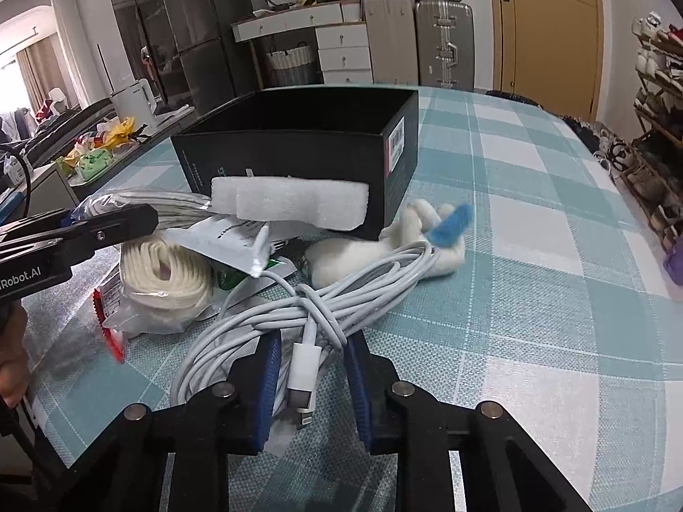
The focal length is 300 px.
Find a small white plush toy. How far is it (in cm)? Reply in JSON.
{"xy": [333, 259], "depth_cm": 14.5}
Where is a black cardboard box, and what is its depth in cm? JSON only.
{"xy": [311, 132], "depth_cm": 15.1}
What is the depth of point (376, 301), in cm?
11.6
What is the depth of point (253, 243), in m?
0.142
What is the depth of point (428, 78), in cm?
145.2
